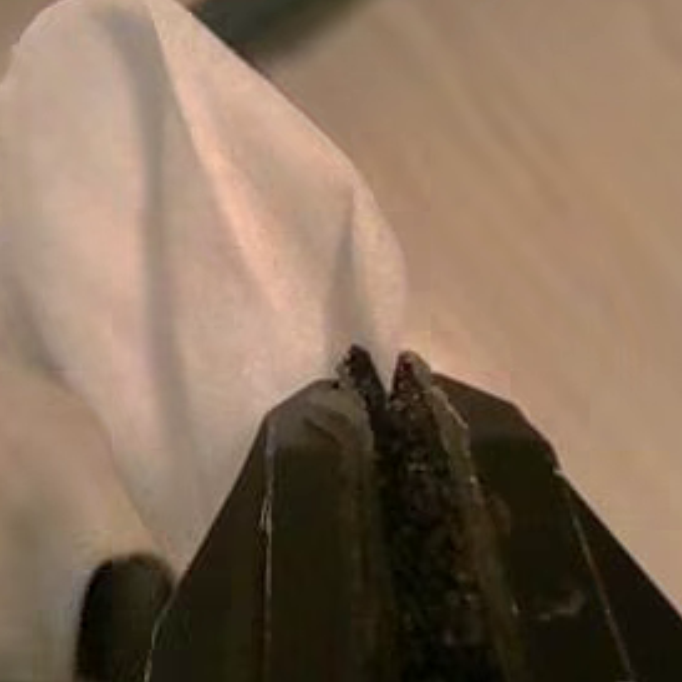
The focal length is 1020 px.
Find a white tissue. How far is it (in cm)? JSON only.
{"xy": [185, 255], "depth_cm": 11.9}
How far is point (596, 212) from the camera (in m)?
0.750
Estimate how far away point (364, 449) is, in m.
0.081
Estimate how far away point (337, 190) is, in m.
0.115
